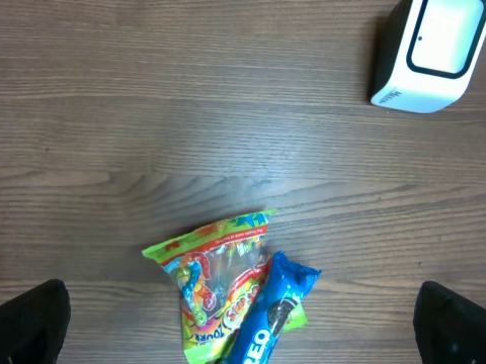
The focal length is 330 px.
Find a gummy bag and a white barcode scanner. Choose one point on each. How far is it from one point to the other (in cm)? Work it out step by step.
Gummy bag: pixel (214, 259), depth ≈ 32.9 cm
White barcode scanner: pixel (436, 28), depth ≈ 33.9 cm
Gap in the image plane ≈ 33.1 cm
Depth gap = 33.9 − 32.9 = 1.0 cm
Distance = √(gap in the image plane² + depth gap²) = √(33.1² + 1.0²) = 33.1 cm
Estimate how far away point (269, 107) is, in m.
0.398
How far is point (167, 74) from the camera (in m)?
0.386
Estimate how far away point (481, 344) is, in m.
0.062
